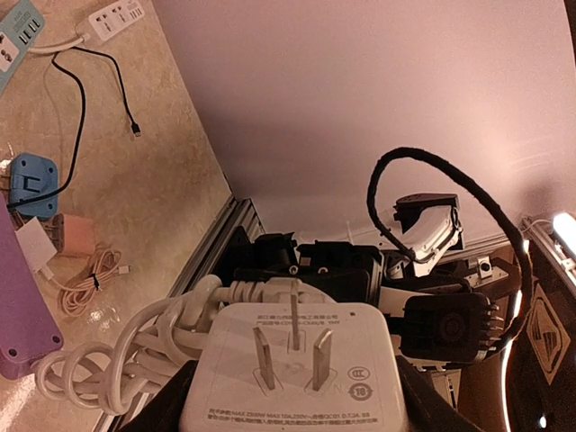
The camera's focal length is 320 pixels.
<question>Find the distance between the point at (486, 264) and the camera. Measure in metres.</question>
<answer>0.773 m</answer>
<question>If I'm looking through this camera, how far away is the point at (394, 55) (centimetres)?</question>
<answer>58.9 cm</answer>
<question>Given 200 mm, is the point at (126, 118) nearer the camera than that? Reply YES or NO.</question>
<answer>NO</answer>
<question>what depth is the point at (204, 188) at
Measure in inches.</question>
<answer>24.2 in</answer>
